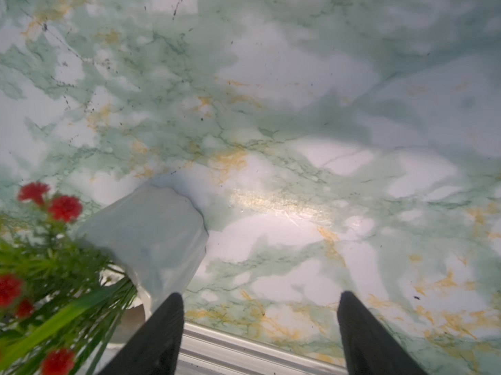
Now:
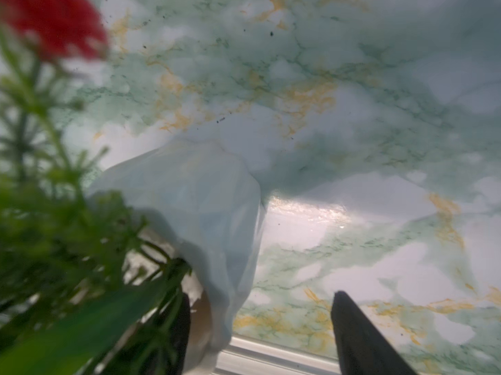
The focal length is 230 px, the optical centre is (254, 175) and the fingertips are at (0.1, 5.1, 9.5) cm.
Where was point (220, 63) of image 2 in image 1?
[170, 135]
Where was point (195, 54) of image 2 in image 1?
[154, 129]
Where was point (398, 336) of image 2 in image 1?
[309, 328]
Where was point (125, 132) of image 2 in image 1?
[110, 177]
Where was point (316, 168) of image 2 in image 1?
[240, 206]
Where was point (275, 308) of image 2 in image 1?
[222, 304]
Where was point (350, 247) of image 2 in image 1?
[268, 261]
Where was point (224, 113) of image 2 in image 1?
[175, 168]
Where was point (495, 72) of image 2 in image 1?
[348, 149]
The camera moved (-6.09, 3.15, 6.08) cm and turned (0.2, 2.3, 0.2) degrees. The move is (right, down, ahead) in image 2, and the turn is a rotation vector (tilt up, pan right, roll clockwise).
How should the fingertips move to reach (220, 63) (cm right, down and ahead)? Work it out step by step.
Match in image 1: (170, 135)
Lens distortion: small
Corrected for the turn = (170, 135) rotated by (-0.2, -2.3, -0.2) degrees = (159, 136)
Parallax in y = 136 - 63 = 73 px
Pixels from centre = 136 - 175 = -39 px
Depth = (focal length * move down - pixels from centre * move ahead) / parallax = (230 * 3.15 - (-39) * 6.08) / 73 = (724.5 - (-237.12)) / 73 = 961.62 / 73 = 13.2 cm
Right of the camera ≈ -2.0 cm
Down from the camera ≈ -6.0 cm
Offset = (right, down, depth) - fingertips = (-2.0, -6.0, 13.2) - (0.1, 5.1, 9.5) = (-2.1, -11.1, 3.7) cm
Would closing now pinch that exact spot? no
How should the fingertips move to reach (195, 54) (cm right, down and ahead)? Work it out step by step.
Match in image 1: (154, 129)
Lens distortion: small
Corrected for the turn = (154, 129) rotated by (-0.2, -2.3, -0.2) degrees = (143, 129)
Parallax in y = 129 - 54 = 75 px
Pixels from centre = 129 - 175 = -46 px
Depth = (focal length * move down - pixels from centre * move ahead) / parallax = (230 * 3.15 - (-46) * 6.08) / 75 = (724.5 - (-279.68)) / 75 = 1004.18 / 75 = 13.4 cm
Right of the camera ≈ -3.4 cm
Down from the camera ≈ -6.5 cm
Offset = (right, down, depth) - fingertips = (-3.4, -6.5, 13.4) - (0.1, 5.1, 9.5) = (-3.5, -11.6, 3.9) cm
Would closing now pinch that exact spot? no
